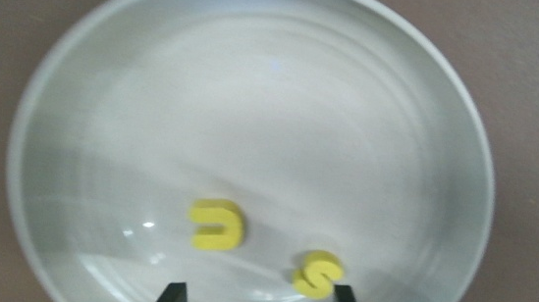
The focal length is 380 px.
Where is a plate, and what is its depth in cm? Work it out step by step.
Pixel: (270, 90)
Edges: (37, 276), (459, 80)
Apparent span = sqrt((459 - 37)^2 + (276 - 80)^2) = 465 px
True span ≈ 19.2 cm
Depth = focal length * true span / apparent span = 380 * 19.2 / 465 = 15.7 cm
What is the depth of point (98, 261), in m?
0.184
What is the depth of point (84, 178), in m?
0.170
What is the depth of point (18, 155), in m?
0.148
